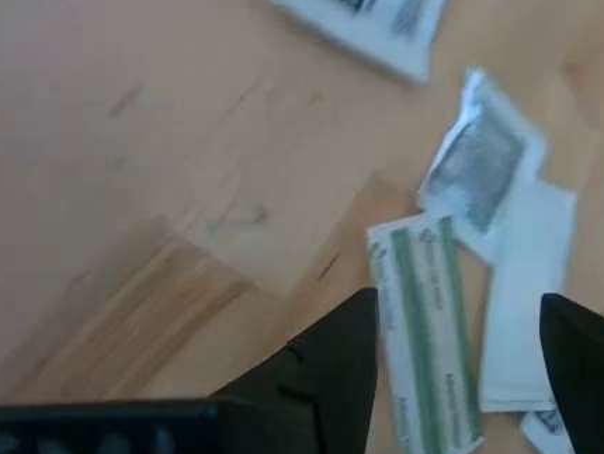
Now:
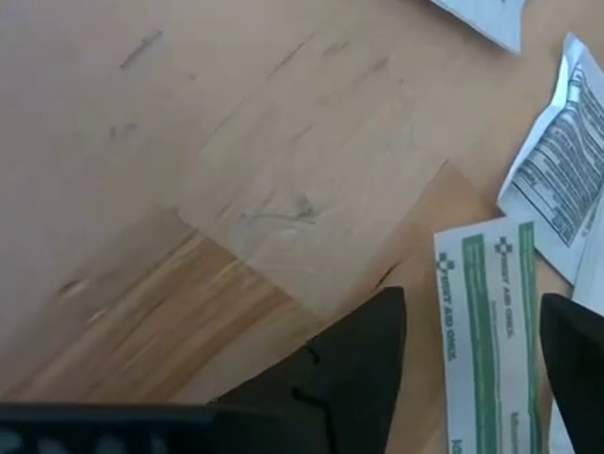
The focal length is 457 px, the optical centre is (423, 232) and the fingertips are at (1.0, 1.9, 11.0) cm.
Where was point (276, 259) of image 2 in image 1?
[239, 254]
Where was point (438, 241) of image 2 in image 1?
[371, 234]
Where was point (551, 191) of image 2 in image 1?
[464, 191]
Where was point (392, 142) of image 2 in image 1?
[328, 159]
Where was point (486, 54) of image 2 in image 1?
[400, 84]
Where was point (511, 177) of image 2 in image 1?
[428, 181]
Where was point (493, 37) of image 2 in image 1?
[406, 71]
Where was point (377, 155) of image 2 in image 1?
[316, 169]
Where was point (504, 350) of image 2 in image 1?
[435, 322]
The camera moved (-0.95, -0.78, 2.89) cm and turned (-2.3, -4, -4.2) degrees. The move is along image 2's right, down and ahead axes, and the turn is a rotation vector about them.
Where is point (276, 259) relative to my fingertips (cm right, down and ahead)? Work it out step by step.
In image 1: (239, 254)
Lens distortion: small
Without the rotation = (239, 254) rotated by (2.3, 4, 4.2) degrees = (275, 223)
Parallax in y = 223 - 259 = -36 px
Pixels from centre = 223 - 232 = -9 px
Depth = (focal length · move down - pixels from centre · move ahead) / parallax = (457 · (-0.78) - (-9) · 2.89) / (-36) = (-356.46 - (-26.01)) / (-36) = -330.45 / (-36) = 9.2 cm
Right of the camera = (x - centre x) · depth / focal length = (276 - 423) · 9.2 / 457 = -3.0 cm
Down from the camera = (y - centre y) · depth / focal length = (259 - 232) · 9.2 / 457 = 0.5 cm
Offset = (right, down, depth) - fingertips = (-3.0, 0.5, 9.2) - (1.0, 1.9, 11.0) = (-4.0, -1.4, -1.8) cm
Between the fingers? no
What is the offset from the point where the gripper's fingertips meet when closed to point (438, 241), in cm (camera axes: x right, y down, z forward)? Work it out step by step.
In image 1: (371, 234)
Lens distortion: small
Without the rotation = (371, 234) rotated by (2.3, 4, 4.2) degrees = (404, 213)
Parallax in x = 404 - 438 = -34 px
Pixels from centre = 404 - 423 = -19 px
Depth = (focal length · move right - pixels from centre · move ahead) / parallax = (457 · (-0.95) - (-19) · 2.89) / (-34) = (-434.15 - (-54.91)) / (-34) = -379.24 / (-34) = 11.2 cm
Right of the camera = (x - centre x) · depth / focal length = (438 - 423) · 11.2 / 457 = 0.4 cm
Down from the camera = (y - centre y) · depth / focal length = (241 - 232) · 11.2 / 457 = 0.2 cm
Offset = (right, down, depth) - fingertips = (0.4, 0.2, 11.2) - (1.0, 1.9, 11.0) = (-0.6, -1.7, 0.2) cm
Between the fingers? maybe
